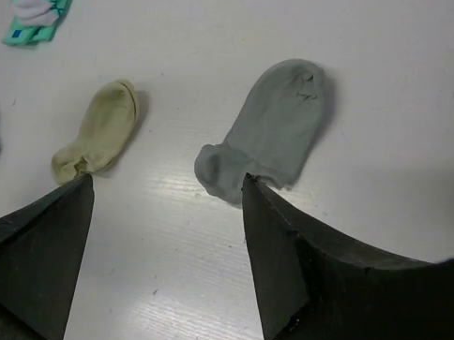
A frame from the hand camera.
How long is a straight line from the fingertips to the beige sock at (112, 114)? 331 mm
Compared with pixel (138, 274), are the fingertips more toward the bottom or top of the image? Top
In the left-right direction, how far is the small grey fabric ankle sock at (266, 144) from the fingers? Right: 89 mm
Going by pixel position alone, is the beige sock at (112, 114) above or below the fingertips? Above
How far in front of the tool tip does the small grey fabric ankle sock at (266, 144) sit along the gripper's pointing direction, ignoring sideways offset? 146 mm
